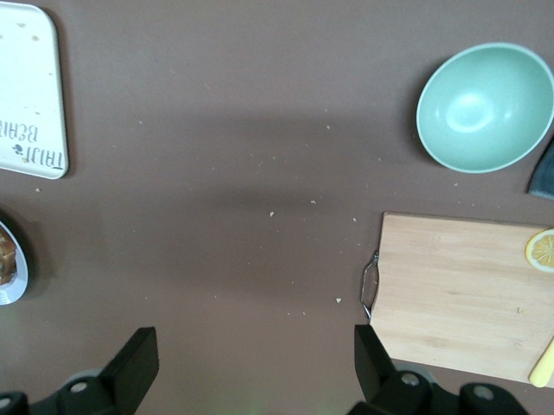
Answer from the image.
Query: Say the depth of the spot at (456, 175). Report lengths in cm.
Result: Close to 43.2 cm.
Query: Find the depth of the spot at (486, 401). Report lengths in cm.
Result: Close to 9.1 cm.
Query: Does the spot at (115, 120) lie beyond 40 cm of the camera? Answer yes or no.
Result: yes
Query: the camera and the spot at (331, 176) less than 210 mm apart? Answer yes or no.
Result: no
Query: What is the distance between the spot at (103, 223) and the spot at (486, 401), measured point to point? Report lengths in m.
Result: 0.623 m
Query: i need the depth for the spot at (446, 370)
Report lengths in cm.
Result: Around 51.4 cm.
